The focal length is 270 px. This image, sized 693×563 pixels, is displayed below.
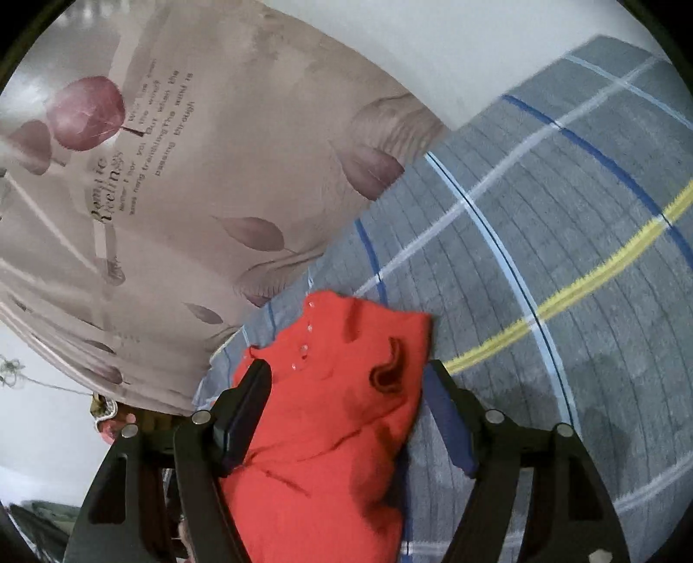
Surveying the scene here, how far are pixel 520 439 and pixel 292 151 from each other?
27.5cm

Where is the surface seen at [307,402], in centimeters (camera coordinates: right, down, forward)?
(-3.3, 9.5, 21.8)

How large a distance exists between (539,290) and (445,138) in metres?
0.175

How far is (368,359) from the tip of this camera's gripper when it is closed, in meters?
0.057

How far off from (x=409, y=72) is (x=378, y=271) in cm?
19.2

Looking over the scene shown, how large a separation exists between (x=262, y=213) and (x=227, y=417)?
0.255 m

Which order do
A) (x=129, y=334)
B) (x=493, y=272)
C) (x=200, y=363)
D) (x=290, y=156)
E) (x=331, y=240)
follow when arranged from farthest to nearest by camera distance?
(x=200, y=363) > (x=129, y=334) > (x=331, y=240) > (x=290, y=156) > (x=493, y=272)

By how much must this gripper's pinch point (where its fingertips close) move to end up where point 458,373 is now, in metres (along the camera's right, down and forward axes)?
(0.065, 0.010, 0.012)

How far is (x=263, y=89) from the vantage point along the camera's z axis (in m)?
0.179

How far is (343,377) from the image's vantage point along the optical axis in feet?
0.645

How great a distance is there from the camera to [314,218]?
305 millimetres

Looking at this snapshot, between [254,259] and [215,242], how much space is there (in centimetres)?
6.0

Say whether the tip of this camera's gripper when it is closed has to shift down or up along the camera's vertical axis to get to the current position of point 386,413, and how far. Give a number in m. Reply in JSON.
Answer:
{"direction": "down", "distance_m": 0.039}

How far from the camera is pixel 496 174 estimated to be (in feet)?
0.534

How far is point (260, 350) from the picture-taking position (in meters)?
0.391

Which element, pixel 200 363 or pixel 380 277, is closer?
pixel 380 277

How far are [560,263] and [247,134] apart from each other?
0.271m

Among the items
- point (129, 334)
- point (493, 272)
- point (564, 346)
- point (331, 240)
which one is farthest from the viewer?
point (129, 334)

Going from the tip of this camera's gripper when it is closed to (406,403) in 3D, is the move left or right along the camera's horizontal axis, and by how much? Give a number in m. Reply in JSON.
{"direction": "right", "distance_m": 0.036}

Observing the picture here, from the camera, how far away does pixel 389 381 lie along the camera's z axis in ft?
0.530

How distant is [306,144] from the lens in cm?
23.0

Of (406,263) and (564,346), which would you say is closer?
(564,346)

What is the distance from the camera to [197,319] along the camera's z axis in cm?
50.3

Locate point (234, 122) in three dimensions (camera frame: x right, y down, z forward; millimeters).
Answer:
(-105, -162, 200)

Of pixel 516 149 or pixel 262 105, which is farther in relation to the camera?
pixel 262 105

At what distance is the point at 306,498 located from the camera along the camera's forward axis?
174 millimetres

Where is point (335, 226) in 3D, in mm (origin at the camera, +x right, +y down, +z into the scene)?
(-12, -81, 316)
